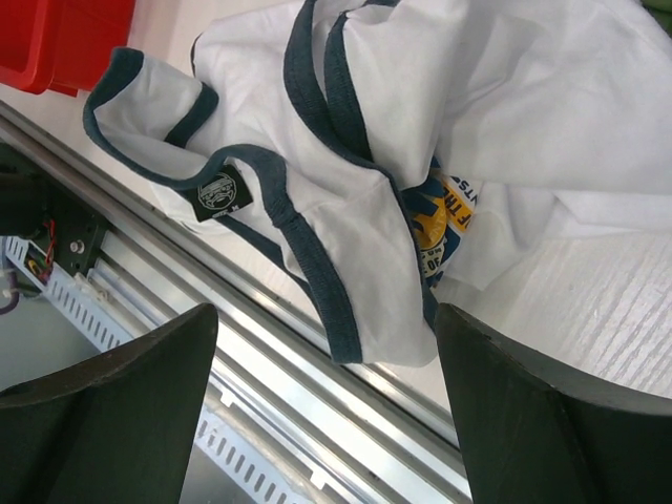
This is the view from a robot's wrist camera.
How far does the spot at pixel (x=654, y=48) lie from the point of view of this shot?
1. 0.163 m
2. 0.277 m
1
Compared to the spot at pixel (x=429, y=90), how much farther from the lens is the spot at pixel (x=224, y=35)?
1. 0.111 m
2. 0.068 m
1
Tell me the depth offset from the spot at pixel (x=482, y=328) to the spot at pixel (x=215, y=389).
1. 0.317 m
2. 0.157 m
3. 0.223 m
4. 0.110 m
3
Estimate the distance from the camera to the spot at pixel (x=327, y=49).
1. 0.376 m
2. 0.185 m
2
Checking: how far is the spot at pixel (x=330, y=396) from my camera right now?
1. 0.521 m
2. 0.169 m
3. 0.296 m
3
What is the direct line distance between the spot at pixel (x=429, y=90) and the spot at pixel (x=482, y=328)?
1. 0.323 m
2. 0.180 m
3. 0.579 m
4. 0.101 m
4
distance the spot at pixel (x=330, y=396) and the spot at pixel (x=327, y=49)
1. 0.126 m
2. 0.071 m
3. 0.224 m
3
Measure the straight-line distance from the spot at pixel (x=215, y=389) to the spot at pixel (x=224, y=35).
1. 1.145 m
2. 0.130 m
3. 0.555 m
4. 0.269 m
4
